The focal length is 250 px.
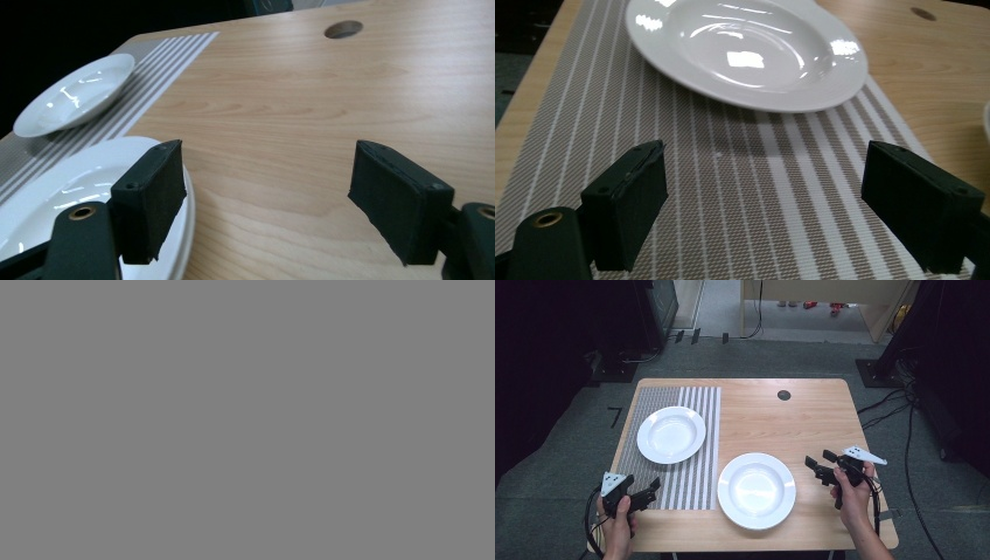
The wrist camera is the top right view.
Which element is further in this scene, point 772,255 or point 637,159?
point 772,255

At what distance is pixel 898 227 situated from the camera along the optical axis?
7.6 cm

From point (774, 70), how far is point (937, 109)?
182 mm

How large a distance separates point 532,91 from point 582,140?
0.196 ft

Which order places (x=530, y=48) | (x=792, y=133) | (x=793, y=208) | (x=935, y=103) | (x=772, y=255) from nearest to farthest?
(x=772, y=255) → (x=793, y=208) → (x=792, y=133) → (x=935, y=103) → (x=530, y=48)

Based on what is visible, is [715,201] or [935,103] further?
[935,103]

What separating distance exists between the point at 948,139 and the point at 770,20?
0.702ft

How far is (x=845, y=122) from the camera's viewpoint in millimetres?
223

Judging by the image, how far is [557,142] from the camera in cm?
16.0

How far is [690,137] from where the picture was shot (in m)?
0.18

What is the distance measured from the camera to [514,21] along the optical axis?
1.10m

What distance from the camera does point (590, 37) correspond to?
0.22 meters

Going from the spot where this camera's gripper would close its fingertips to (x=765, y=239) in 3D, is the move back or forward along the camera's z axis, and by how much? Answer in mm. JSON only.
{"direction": "forward", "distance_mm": 35}

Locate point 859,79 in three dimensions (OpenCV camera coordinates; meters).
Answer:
(0.094, -0.047, 0.200)

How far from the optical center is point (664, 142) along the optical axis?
17.5 cm

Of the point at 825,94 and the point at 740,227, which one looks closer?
the point at 740,227

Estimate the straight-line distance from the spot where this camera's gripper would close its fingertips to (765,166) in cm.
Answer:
6.8

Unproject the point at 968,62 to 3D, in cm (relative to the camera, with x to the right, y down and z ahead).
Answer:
(33.0, -11.2, 36.4)

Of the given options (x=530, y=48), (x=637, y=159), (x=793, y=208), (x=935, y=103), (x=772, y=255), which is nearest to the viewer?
(x=637, y=159)

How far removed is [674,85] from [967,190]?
194 millimetres

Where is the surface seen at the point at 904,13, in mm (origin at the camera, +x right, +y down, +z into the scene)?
(282, -219, 434)

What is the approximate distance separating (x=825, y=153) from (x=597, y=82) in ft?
0.61

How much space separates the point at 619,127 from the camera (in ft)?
0.57

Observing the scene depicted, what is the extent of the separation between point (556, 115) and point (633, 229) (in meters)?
0.15

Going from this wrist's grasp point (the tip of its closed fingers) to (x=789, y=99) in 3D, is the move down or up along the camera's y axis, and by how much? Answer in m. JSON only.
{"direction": "up", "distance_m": 0.034}

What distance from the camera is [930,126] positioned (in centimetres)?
24.4

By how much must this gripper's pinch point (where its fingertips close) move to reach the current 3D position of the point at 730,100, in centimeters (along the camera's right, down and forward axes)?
(-1.7, -3.0, 4.0)
